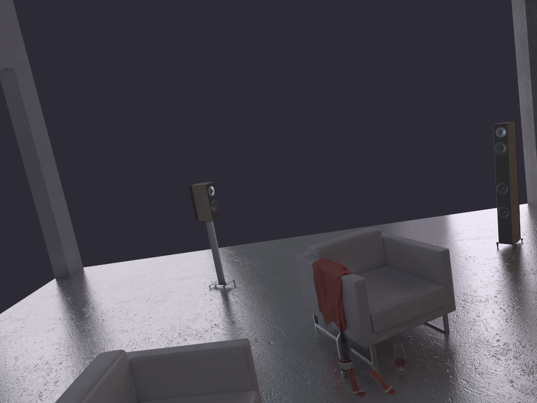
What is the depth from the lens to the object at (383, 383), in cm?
334.1
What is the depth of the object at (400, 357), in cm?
348.5
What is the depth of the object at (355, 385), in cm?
337.7
